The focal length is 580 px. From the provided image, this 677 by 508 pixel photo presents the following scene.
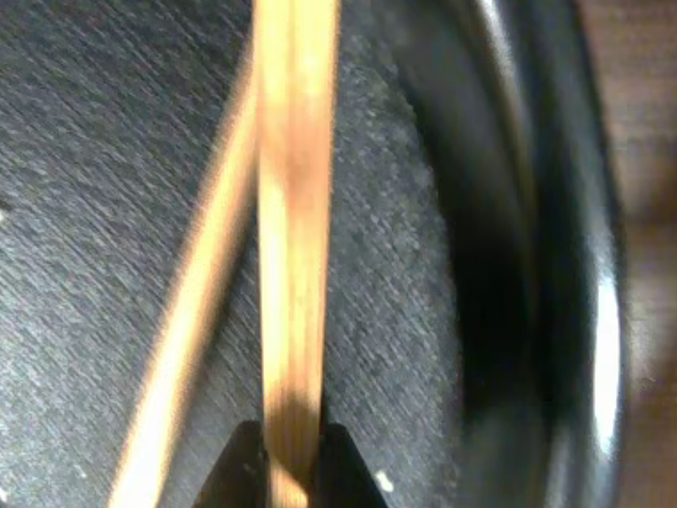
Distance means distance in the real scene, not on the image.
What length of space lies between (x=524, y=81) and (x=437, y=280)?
0.107ft

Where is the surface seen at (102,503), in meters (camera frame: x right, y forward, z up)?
(-0.047, 0.112, -0.050)

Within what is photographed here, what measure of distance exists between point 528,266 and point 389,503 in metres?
0.055

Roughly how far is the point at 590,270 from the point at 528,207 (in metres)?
0.013

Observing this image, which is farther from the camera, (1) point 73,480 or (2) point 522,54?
(1) point 73,480

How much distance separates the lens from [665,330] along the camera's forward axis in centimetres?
10.1

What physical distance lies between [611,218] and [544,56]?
25mm

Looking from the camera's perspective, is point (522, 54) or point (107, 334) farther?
point (107, 334)

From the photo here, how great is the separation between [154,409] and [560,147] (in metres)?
0.079

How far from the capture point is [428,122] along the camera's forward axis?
8.3 centimetres

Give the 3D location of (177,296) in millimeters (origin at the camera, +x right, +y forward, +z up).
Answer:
(-27, 94, -7)

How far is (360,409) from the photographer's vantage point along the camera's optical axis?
4.08 inches

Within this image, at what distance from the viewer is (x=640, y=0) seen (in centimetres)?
8.1

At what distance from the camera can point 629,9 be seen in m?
0.081

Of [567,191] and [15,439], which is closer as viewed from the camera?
[567,191]

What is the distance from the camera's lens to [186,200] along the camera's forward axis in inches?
3.44

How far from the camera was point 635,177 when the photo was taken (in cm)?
9.0

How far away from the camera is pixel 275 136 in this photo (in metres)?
0.074

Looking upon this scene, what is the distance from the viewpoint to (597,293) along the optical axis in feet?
0.286

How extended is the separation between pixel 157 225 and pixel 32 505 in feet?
0.229

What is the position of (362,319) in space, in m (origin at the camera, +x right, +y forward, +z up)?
(0.004, 0.096, -0.011)
